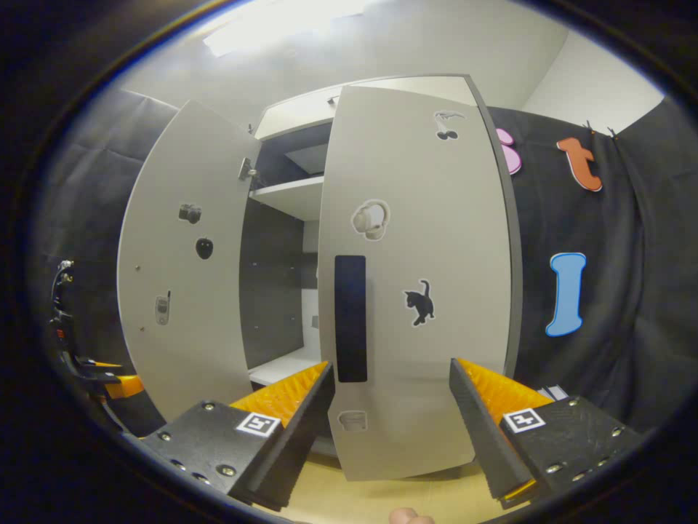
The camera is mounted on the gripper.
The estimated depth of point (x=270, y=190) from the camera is 478 millimeters.
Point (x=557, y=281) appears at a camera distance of 511 millimeters.
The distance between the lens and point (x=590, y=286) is 451 millimeters.
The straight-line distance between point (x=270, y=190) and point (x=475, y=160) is 410 millimeters.
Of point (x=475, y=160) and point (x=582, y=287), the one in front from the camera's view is point (x=475, y=160).
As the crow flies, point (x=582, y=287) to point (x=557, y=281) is 116 millimeters.
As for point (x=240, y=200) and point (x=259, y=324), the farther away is point (x=259, y=324).
